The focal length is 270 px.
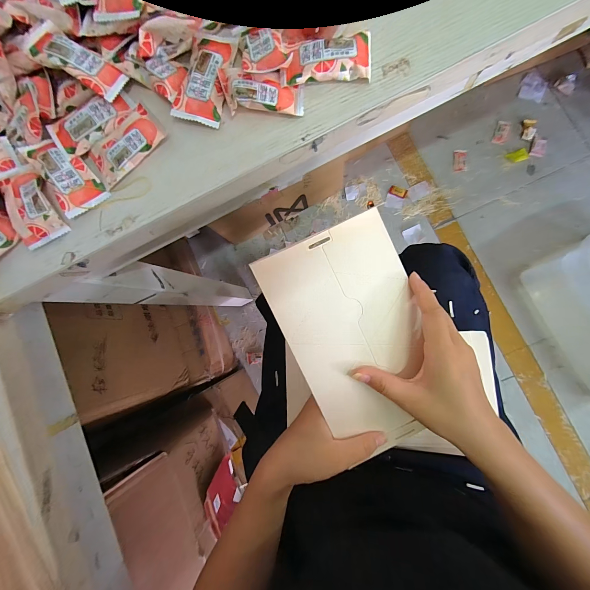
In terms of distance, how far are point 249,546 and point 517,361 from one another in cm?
93.9

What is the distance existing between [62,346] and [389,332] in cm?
43.9

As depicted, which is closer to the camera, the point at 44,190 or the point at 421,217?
the point at 44,190

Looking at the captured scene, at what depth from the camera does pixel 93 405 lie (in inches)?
16.15

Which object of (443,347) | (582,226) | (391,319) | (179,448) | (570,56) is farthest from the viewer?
(570,56)

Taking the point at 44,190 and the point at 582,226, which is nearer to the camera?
the point at 44,190

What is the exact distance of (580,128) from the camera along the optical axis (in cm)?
87.2

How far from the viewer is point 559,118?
2.876 ft

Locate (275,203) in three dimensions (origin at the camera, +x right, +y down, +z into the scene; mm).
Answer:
(-59, -272, 811)

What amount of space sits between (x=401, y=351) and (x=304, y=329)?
0.095m

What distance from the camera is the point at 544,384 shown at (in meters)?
0.814

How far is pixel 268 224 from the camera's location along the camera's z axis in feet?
3.081

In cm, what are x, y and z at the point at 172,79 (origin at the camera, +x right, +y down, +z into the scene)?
(-10.2, -18.0, 22.9)

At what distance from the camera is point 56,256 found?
0.805ft

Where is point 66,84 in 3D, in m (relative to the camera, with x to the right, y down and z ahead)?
(-0.198, -0.183, 0.238)

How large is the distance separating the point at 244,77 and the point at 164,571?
2.044ft

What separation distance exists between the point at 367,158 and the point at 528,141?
501mm

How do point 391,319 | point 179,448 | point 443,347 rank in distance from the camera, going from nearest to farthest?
point 443,347 < point 391,319 < point 179,448

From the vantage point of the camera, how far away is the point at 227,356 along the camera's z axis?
0.871 meters

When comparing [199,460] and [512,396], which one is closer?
[199,460]

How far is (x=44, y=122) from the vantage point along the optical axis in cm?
23.9

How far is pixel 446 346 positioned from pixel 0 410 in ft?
1.297

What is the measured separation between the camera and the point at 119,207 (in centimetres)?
24.0
